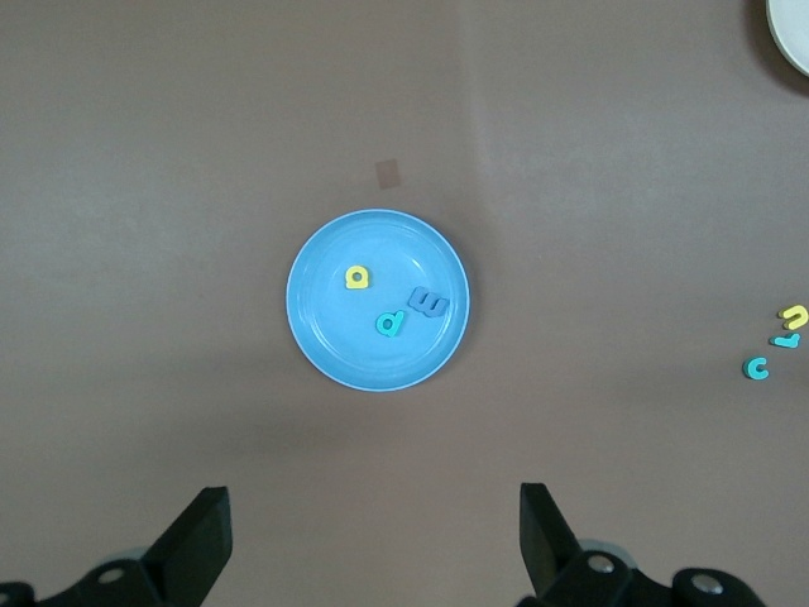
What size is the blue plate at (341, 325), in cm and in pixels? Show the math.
True span ≈ 19.9 cm
Edges: (378, 209), (378, 391)
Apparent span = 391 - 209 = 182 px
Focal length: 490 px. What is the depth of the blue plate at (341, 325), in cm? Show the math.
Distance from the camera = focal length * true span / apparent span = 490 * 19.9 / 182 = 53.6 cm
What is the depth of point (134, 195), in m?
0.547
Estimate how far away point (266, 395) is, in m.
0.568
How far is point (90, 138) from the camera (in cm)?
54.2
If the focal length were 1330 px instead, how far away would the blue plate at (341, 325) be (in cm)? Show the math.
Distance from the camera = focal length * true span / apparent span = 1330 * 19.9 / 182 = 145.4 cm
